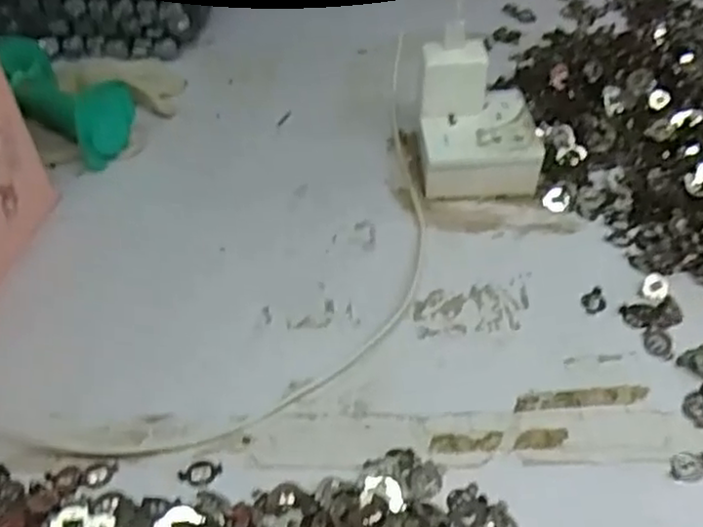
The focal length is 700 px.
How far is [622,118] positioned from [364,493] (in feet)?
1.319

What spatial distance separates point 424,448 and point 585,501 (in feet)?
0.290

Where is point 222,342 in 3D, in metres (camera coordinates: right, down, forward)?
(-0.082, 0.050, 0.448)

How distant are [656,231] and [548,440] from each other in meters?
0.199

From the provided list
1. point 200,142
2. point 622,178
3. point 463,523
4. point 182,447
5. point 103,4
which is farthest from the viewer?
point 103,4

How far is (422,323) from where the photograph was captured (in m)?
0.459

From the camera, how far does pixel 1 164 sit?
48.3 cm

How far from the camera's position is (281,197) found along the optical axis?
1.826 feet

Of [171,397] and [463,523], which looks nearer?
[463,523]

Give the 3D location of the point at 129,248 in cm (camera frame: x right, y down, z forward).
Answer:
(-15.9, -1.1, 50.3)

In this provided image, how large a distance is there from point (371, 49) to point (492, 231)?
271mm

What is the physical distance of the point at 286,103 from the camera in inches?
25.54

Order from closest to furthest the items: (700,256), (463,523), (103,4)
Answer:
(463,523), (700,256), (103,4)

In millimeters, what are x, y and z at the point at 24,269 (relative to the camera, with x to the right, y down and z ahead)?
(-227, 4, 488)

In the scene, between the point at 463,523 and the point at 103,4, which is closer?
the point at 463,523

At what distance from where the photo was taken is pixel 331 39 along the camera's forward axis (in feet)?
2.330

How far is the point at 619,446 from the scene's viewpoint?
0.393 m

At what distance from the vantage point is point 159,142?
60.8cm

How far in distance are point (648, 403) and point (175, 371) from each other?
0.929 feet

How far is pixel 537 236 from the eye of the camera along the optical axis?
51.5 cm

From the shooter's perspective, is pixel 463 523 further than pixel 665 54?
No

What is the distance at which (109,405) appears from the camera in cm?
41.3

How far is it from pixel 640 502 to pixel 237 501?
0.212m
